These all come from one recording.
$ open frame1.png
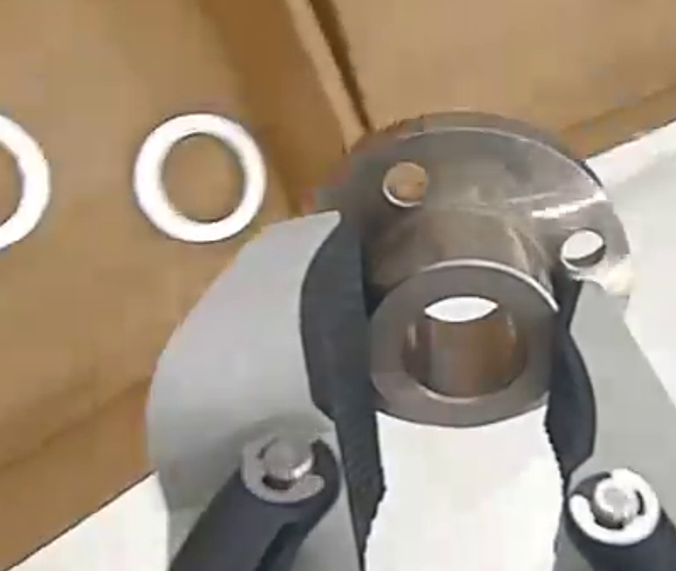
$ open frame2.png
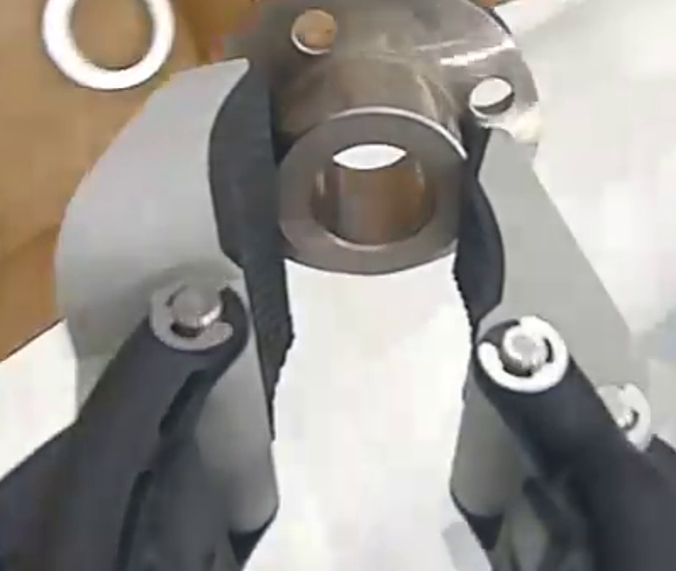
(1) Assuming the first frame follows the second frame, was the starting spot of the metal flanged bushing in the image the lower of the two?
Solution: no
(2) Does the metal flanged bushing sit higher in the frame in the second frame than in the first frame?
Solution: yes
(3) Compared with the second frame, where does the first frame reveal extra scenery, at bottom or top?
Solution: top
